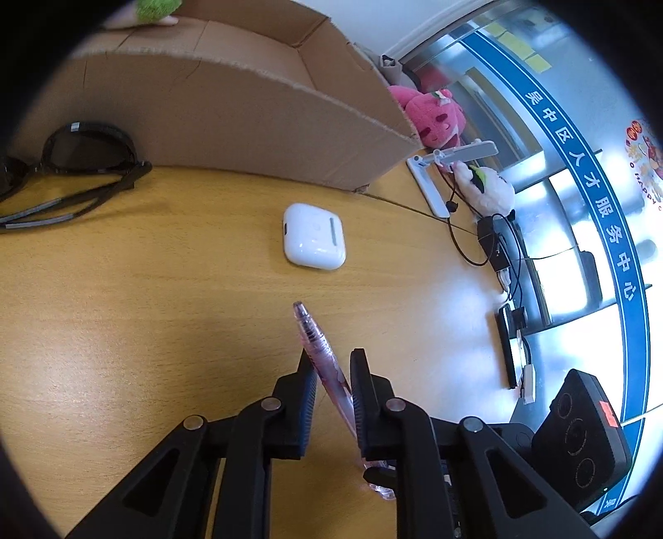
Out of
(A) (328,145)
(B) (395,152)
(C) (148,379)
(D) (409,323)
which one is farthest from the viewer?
(D) (409,323)

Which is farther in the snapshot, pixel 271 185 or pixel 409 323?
pixel 409 323

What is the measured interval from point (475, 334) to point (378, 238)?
217 mm

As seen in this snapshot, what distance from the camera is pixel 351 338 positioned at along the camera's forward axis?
0.568 ft

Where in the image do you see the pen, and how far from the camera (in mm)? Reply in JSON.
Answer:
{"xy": [319, 353], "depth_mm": 98}

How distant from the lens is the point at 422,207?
1.073ft

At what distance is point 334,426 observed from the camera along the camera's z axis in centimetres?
14.1

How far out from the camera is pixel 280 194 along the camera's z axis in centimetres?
17.3

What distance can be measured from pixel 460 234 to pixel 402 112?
29.0cm

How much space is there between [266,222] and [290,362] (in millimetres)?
89

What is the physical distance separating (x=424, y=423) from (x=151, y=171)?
182 millimetres

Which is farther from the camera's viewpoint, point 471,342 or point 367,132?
point 471,342

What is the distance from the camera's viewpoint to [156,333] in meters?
0.097

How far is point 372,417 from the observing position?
0.236 ft

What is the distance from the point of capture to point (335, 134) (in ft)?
0.440

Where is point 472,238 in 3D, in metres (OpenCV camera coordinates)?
(0.283, -0.099, 0.456)

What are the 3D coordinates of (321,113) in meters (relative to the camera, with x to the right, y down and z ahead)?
(-0.006, -0.092, 0.113)

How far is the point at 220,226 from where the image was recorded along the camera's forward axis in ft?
0.445
